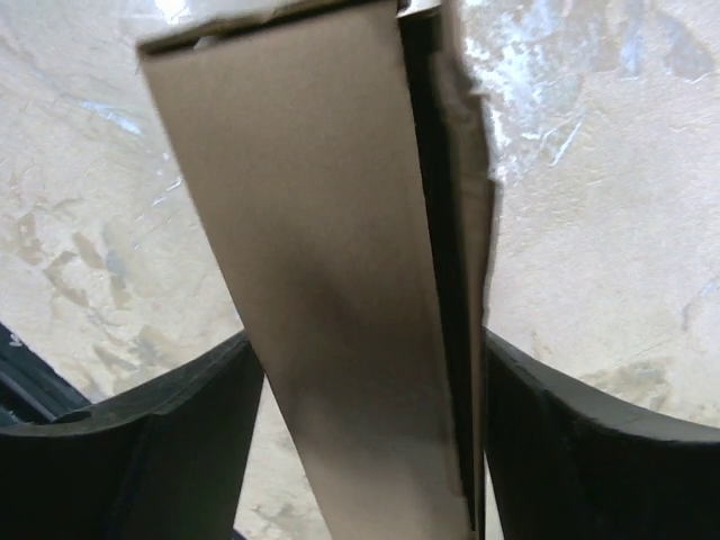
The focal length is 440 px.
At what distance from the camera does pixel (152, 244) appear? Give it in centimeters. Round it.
Approximately 20 centimeters.
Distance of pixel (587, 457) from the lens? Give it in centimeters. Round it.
Approximately 6 centimeters.
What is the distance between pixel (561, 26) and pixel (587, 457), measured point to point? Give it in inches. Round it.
Approximately 6 inches.
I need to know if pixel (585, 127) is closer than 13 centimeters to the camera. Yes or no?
No.
